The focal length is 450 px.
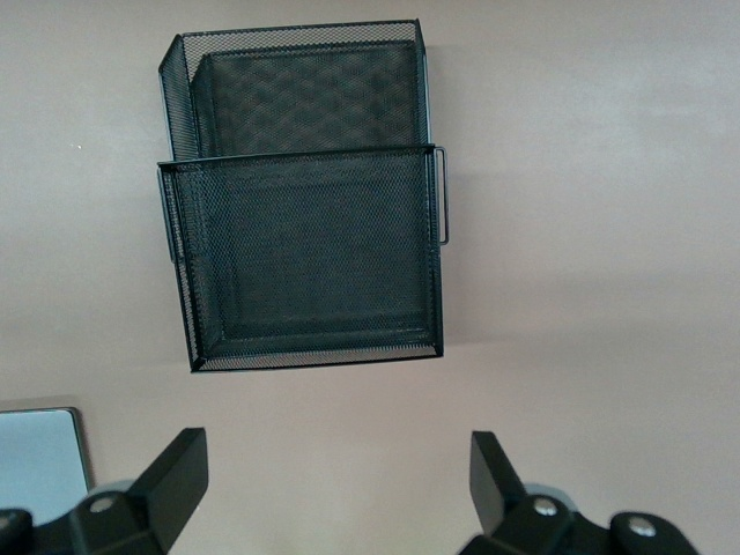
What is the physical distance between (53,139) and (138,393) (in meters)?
0.336

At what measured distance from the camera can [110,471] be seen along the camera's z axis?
619 millimetres

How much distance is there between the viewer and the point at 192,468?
138 mm

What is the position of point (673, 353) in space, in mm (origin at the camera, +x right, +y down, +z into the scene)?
(401, 99, 591)

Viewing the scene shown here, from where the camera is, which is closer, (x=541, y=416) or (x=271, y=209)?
(x=271, y=209)

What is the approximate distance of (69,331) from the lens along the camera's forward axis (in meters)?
0.580

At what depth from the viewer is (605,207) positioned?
555 millimetres

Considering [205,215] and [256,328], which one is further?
[256,328]

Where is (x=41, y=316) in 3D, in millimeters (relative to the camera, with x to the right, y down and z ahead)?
(-431, 48, 575)

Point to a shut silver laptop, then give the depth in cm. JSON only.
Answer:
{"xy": [41, 461], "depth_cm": 60.7}

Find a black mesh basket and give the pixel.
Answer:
(301, 231)

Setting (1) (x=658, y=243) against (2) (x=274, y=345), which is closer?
(2) (x=274, y=345)

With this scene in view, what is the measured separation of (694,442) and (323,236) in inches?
22.96

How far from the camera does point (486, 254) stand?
565 millimetres

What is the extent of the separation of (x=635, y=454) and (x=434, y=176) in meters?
0.505

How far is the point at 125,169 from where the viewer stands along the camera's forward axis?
0.542 metres

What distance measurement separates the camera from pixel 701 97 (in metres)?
0.532

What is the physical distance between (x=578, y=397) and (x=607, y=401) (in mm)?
41

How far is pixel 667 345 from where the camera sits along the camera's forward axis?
58.9cm
